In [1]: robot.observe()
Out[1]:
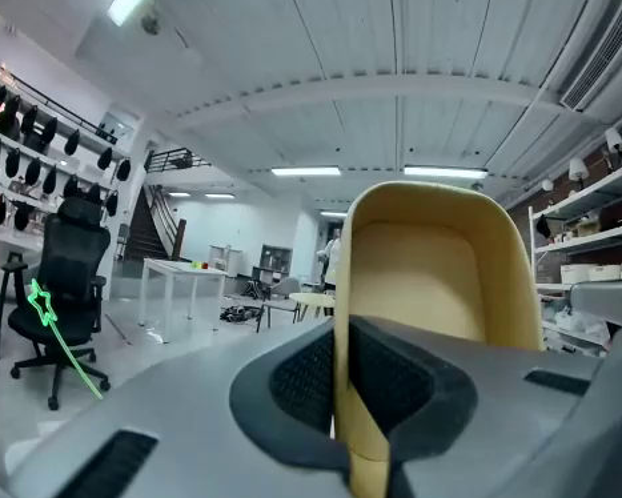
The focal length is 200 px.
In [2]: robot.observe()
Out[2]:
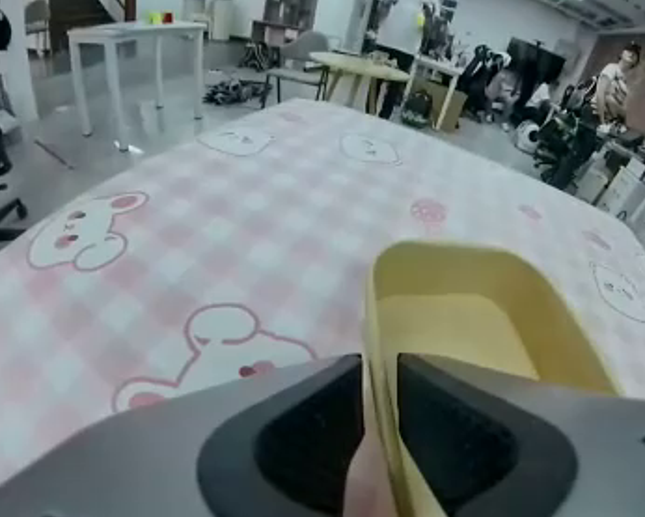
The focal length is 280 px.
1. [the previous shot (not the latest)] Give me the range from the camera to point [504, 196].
3.07 m
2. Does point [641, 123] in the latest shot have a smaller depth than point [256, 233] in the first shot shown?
yes
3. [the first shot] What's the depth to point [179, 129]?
2.72 m
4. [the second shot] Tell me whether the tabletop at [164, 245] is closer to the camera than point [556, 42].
yes
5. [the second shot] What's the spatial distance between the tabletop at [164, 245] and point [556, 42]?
6.92 m
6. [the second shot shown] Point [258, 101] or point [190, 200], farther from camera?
point [258, 101]
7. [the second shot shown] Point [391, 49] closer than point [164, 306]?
no
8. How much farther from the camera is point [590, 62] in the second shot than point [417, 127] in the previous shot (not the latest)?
1.00 m
